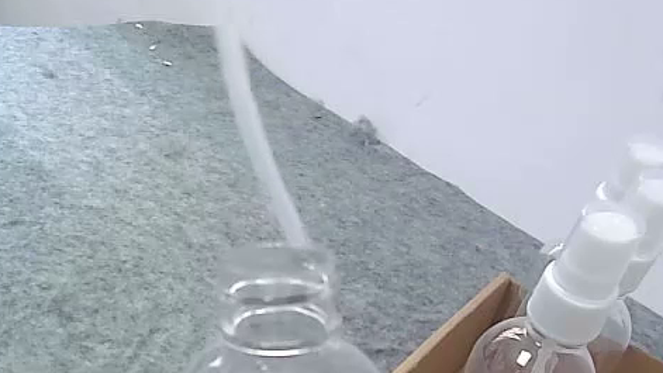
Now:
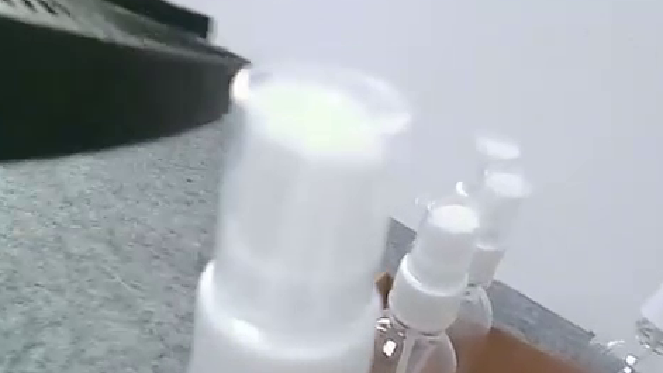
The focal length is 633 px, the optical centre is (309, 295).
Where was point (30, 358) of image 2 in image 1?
[155, 342]
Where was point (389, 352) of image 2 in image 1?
[523, 362]
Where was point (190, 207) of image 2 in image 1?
[302, 202]
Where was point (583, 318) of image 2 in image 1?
out of view
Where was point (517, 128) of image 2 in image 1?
[653, 130]
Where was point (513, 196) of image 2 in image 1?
out of view
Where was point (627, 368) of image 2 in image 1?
out of view
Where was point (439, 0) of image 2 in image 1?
out of view
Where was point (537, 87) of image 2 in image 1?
out of view
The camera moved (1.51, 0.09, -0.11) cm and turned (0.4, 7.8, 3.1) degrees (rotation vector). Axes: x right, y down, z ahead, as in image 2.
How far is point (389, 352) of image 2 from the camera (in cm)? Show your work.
Match in image 1: (523, 362)
Lens distortion: small
With the camera's turn undone = (523, 362) rotated by (-0.4, -7.8, -3.1) degrees = (434, 355)
Shift in x = 434 - 389 = 45 px
Pixels from centre = 434 - 309 = 125 px
Depth = (focal length * move right - pixels from centre * move ahead) / shift = (633 * 1.51 - 125 * (-0.11)) / 45 = (955.83 - (-13.75)) / 45 = 969.58 / 45 = 21.5 cm
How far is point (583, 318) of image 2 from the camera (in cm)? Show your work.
Match in image 1: out of view, so can't triangulate
Estimated depth ~ 46.2 cm
